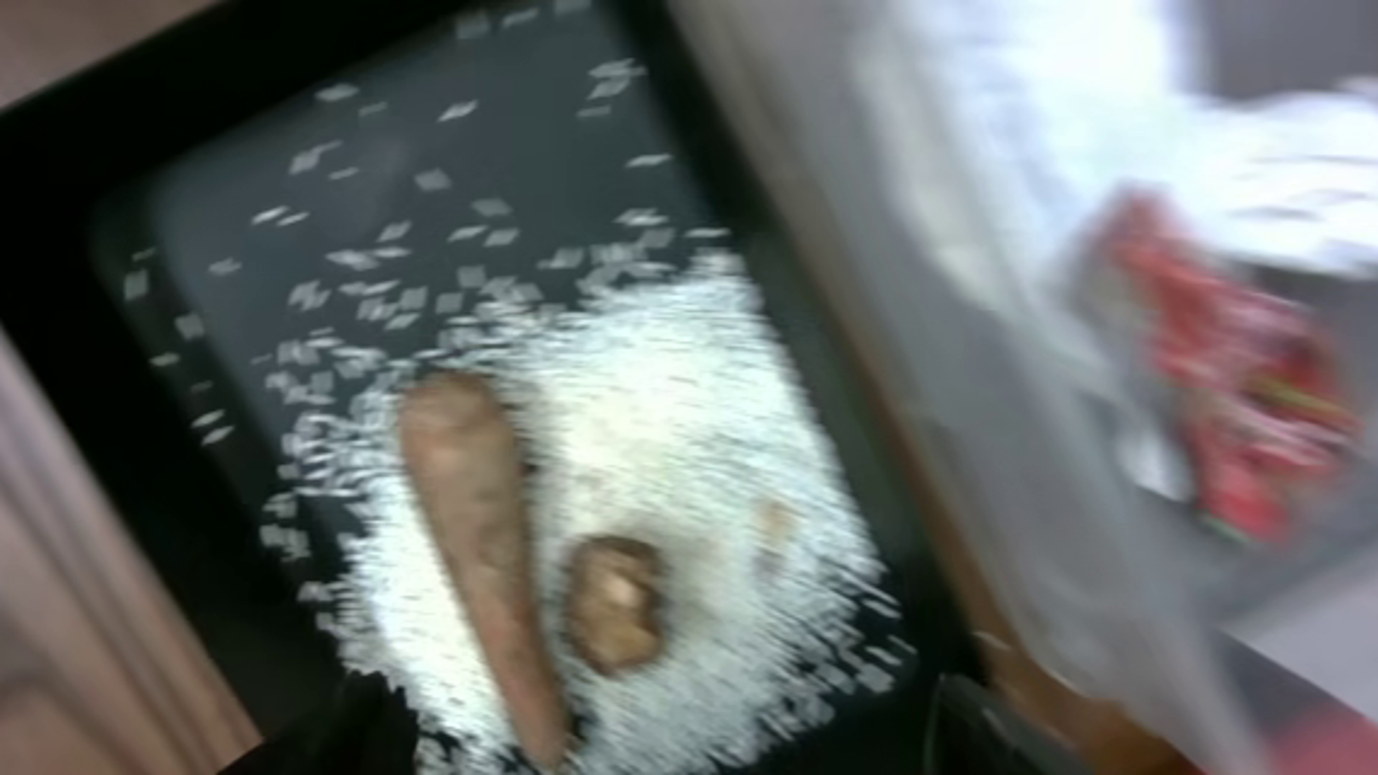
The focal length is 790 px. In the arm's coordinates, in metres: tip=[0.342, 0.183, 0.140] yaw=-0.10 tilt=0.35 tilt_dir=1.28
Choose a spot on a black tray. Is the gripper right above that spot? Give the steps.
Black tray: at (73, 144)
Going straight down, the gripper lands at: (632, 490)
Gap right in the picture ≈ -0.148 m
Gap up in the picture ≈ 0.096 m
Picture right, in the arm's axes = (cos(yaw), sin(yaw)) = (cos(-0.10), sin(-0.10)) = (0.995, -0.100)
Picture up, in the arm's axes = (-sin(yaw), cos(yaw)) = (0.100, 0.995)
Move = gap right * picture right + gap up * picture up = -0.148 * (0.995, -0.100) + 0.096 * (0.100, 0.995) = (-0.138, 0.110) m
Goal = tip + move = (0.342, 0.183) + (-0.138, 0.110) = (0.204, 0.293) m
Distance to move = sqrt((-0.138)^2 + 0.110^2) = 0.176 m
Lined up (within 0.02 m)? 0.176 >= 0.02, so no
